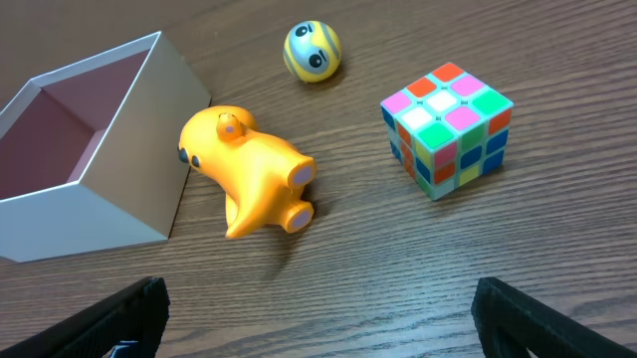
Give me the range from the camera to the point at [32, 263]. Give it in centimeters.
Looks like 33.0 cm.
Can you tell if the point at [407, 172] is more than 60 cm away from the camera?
No.
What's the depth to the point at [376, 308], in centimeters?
Around 19.4 cm.
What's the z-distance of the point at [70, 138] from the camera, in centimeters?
About 39.5 cm.
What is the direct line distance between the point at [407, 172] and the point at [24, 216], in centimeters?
Roughly 30.2 cm.
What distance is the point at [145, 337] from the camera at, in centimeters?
8.5 cm, roughly.
